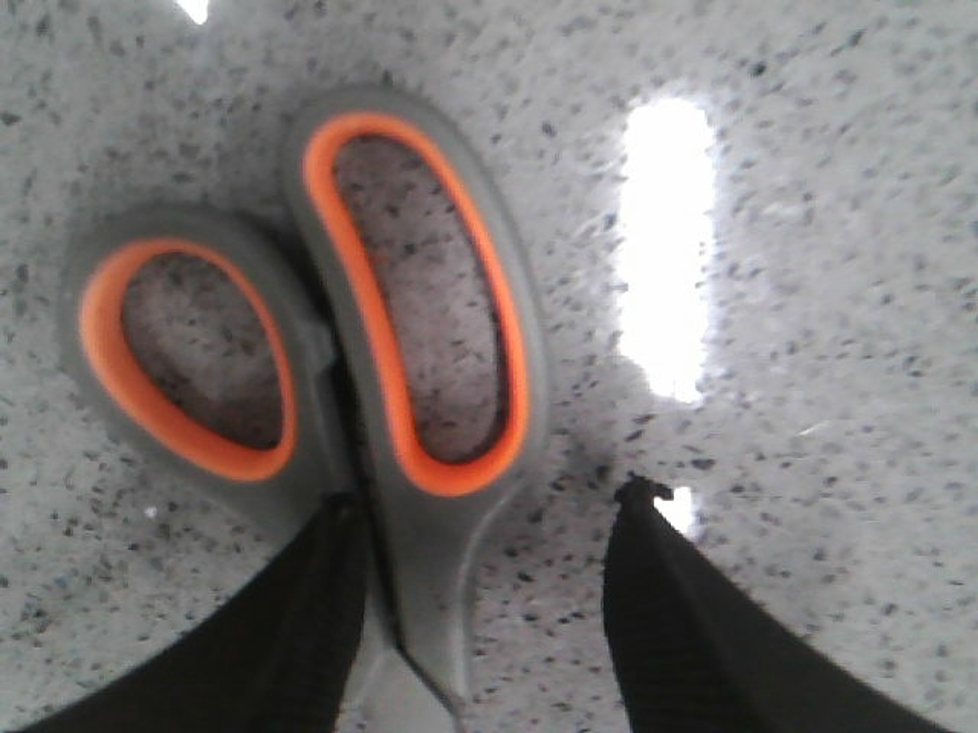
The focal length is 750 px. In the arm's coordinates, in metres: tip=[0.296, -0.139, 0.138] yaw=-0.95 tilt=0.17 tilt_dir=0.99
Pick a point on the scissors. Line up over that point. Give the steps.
Scissors: at (430, 507)
Spot straight below the gripper: (490, 520)
Offset right in the image ≈ -0.010 m
Offset up in the image ≈ 0.003 m
Image right, in the arm's axes = (cos(yaw), sin(yaw)) = (cos(-0.95), sin(-0.95)) = (0.582, -0.813)
Image up, in the arm's axes = (-sin(yaw), cos(yaw)) = (0.813, 0.582)
Move = offset right * image right + offset up * image up = -0.010 * (0.582, -0.813) + 0.003 * (0.813, 0.582) = (-0.003, 0.010) m
Goal = tip + move = (0.296, -0.139) + (-0.003, 0.010) = (0.293, -0.129) m
Distance to move = sqrt((-0.003)^2 + 0.010^2) = 0.010 m
Lined up to begin with (within 0.02 m)? 0.010 < 0.02, so yes
